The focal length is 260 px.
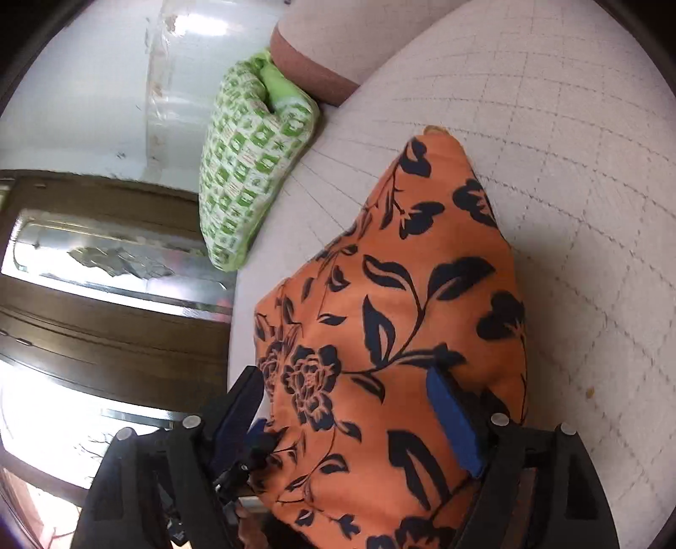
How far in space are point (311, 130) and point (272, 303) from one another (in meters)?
0.33

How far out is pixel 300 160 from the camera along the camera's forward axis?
46.1cm

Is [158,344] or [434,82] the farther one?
[158,344]

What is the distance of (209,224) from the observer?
21.78 inches

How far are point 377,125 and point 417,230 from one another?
22.0 cm

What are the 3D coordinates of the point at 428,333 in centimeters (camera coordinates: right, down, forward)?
(4.2, 1.8, 11.6)

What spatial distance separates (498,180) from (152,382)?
4.123 feet

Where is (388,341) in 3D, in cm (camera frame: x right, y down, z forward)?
(2.6, 2.5, 13.4)

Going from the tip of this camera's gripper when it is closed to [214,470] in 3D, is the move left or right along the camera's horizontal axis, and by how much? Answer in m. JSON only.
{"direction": "left", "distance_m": 0.039}

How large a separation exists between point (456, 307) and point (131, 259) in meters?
1.21

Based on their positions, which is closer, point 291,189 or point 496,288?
point 496,288

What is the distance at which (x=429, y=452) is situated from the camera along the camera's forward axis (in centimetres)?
9.8

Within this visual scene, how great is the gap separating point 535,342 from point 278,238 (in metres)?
0.42

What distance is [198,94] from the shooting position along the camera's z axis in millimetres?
614

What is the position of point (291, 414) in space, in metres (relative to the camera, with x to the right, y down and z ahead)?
(-0.040, 0.101, 0.199)

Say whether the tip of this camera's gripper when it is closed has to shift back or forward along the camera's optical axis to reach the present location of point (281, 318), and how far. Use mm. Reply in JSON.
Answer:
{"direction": "forward", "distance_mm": 119}

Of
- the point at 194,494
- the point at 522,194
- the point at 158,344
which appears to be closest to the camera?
the point at 194,494

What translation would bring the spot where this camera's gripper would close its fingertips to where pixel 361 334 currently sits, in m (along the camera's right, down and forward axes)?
(0.012, -0.013, 0.022)

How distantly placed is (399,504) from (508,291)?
116 mm

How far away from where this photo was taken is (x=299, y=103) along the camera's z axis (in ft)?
1.20

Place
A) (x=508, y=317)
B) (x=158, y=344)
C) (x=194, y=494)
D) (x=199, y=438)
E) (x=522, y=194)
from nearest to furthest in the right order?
(x=194, y=494), (x=199, y=438), (x=508, y=317), (x=522, y=194), (x=158, y=344)

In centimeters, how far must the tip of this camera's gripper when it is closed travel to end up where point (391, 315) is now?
3.7

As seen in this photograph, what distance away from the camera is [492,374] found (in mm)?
91

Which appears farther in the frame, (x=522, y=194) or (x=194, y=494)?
(x=522, y=194)

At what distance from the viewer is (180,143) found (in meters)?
0.82

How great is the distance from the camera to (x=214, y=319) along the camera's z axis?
109.3 centimetres

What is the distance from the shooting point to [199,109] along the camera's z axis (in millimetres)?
679
